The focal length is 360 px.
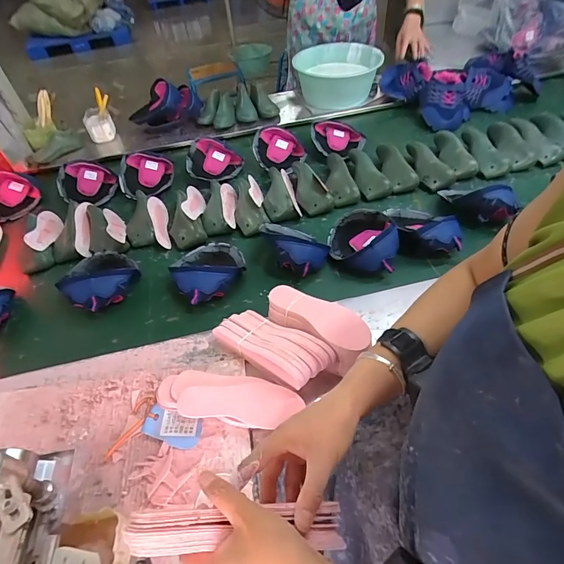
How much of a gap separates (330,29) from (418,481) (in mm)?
1764

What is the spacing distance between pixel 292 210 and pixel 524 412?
794mm

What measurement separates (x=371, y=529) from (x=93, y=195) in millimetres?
1097

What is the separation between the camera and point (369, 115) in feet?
4.619

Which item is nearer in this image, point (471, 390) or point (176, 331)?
point (471, 390)

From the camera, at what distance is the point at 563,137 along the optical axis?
1020 mm

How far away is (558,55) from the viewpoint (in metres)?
1.414

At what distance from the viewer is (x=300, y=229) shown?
3.029ft

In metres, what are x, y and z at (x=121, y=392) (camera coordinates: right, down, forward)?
(-0.270, 0.185, 0.607)

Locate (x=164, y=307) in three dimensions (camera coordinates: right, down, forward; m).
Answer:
(-0.252, 0.055, 0.778)

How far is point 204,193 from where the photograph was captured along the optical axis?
3.537 ft

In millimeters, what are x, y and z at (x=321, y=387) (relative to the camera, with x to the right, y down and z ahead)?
(66, 177, 606)

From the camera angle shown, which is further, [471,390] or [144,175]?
[144,175]

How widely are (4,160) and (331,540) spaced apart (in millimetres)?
1308

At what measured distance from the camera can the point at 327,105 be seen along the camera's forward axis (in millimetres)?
1388

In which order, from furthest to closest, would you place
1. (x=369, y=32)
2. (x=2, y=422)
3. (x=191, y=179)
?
(x=369, y=32) → (x=191, y=179) → (x=2, y=422)

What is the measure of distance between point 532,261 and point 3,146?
134.4 cm

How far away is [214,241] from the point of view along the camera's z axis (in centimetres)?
88.9

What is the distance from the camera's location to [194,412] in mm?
544

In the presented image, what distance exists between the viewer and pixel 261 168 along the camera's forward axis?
1095mm

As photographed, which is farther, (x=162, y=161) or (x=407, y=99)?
(x=407, y=99)

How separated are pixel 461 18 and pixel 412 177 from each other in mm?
1436

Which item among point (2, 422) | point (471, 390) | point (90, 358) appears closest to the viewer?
point (471, 390)
